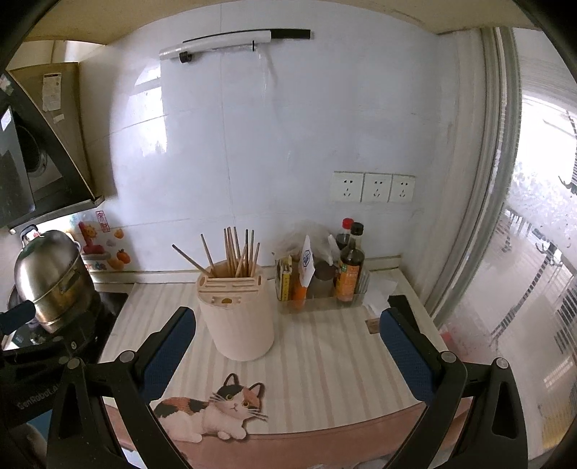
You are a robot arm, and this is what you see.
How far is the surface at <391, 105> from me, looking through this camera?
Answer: 0.438 metres
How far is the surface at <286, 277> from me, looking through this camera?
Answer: 0.553 metres
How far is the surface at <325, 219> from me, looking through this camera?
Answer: 0.619 metres
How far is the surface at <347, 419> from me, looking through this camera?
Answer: 0.345 metres
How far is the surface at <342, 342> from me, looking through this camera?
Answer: 0.513 metres
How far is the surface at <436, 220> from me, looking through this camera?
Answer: 0.566 metres
